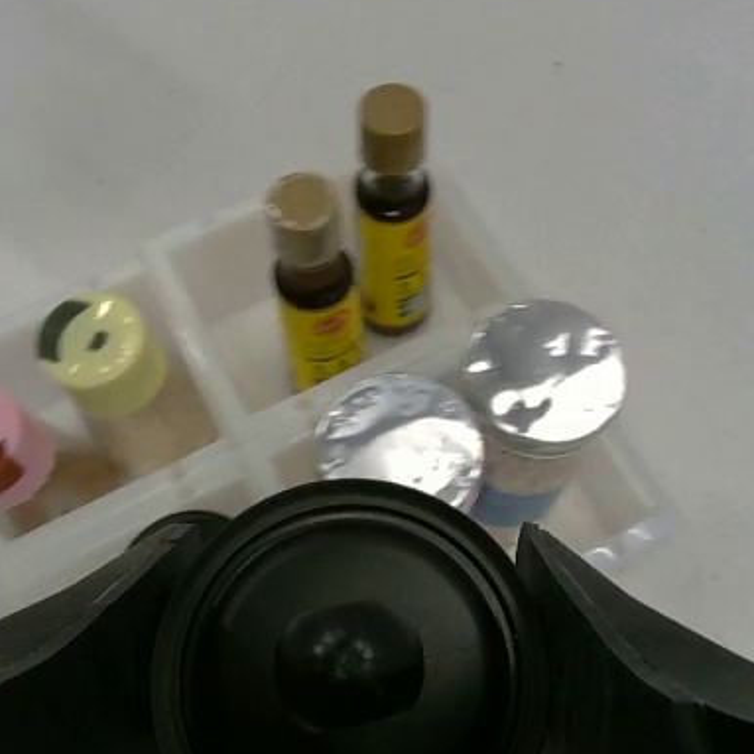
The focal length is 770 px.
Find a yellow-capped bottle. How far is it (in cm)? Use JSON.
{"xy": [394, 186], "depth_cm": 33.6}
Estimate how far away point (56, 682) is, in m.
0.083
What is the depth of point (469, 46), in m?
0.519
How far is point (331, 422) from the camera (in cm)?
26.7
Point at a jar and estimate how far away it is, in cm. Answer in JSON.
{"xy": [542, 369], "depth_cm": 27.1}
